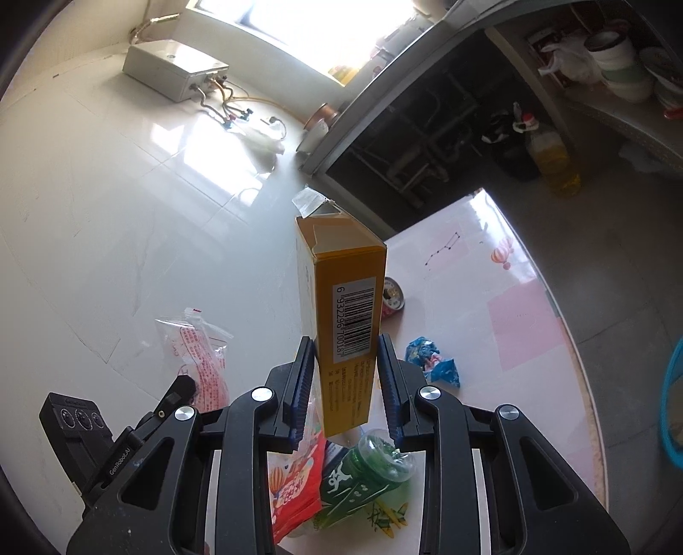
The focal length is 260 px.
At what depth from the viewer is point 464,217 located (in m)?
0.419

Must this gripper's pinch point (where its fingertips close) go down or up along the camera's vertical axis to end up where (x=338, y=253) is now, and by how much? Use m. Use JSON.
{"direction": "up", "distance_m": 0.046}

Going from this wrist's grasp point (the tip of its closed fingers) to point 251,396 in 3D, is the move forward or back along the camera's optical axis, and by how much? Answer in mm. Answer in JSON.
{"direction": "back", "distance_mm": 54}

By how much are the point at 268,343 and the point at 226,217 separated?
0.421 metres

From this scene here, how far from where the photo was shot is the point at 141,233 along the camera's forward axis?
54.1 cm

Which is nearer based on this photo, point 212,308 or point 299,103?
point 212,308

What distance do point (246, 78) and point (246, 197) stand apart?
111.3 cm

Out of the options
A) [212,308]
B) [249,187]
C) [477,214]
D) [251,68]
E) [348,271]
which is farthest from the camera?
[251,68]

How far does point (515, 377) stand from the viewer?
203mm

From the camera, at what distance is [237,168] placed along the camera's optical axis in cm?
88.1

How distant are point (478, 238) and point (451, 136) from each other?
110.8 cm

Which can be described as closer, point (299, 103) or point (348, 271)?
point (348, 271)

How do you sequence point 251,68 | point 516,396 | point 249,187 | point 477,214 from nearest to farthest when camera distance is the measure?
1. point 516,396
2. point 477,214
3. point 249,187
4. point 251,68

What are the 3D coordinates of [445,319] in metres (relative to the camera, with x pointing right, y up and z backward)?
(0.127, -0.051, -0.333)

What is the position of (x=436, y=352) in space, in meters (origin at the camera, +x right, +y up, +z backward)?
(0.098, -0.081, -0.280)

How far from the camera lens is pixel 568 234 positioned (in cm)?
64.4

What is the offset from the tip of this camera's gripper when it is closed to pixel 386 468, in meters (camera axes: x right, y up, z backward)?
(0.034, -0.139, -0.071)

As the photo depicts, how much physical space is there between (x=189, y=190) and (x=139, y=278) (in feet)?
1.161

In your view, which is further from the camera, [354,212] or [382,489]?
[354,212]

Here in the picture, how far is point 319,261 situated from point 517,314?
24.8 centimetres

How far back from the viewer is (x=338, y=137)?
100.7cm

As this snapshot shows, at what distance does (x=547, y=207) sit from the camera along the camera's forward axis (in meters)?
0.773

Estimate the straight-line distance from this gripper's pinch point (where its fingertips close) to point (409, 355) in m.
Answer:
0.190

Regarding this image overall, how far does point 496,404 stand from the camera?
0.202m

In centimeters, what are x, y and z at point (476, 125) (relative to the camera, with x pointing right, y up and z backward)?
(64.3, 79.2, -105.3)

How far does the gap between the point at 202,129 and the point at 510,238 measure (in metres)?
1.154

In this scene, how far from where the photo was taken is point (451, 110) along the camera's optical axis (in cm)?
103.4
